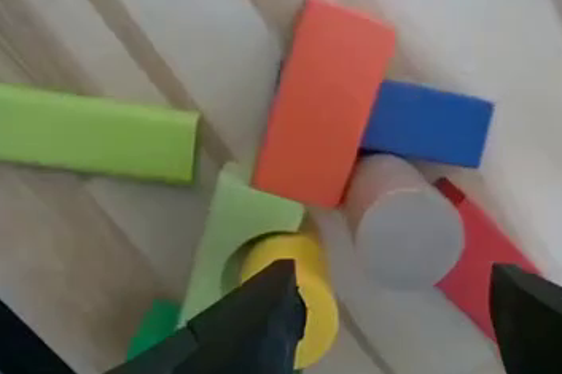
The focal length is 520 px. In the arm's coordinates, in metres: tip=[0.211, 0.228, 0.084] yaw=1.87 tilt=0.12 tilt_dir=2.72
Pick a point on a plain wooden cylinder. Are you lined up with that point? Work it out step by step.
Plain wooden cylinder: at (401, 217)
Spot straight below the gripper: (381, 228)
Error right in the picture ≈ 0.006 m
Error up in the picture ≈ 0.003 m
Picture right, in the arm's axes = (cos(yaw), sin(yaw)) = (cos(1.87), sin(1.87)) = (-0.295, 0.956)
Picture up, in the arm's axes = (-sin(yaw), cos(yaw)) = (-0.956, -0.295)
Move = error right × picture right + error up × picture up = 0.006 × (-0.295, 0.956) + 0.003 × (-0.956, -0.295) = (-0.005, 0.005) m
Goal = tip + move = (0.211, 0.228) + (-0.005, 0.005) = (0.206, 0.233) m
Length of the move = √((-0.005)² + 0.005²) = 0.007 m
Lined up (within 0.02 m)? 0.007 < 0.02, so yes
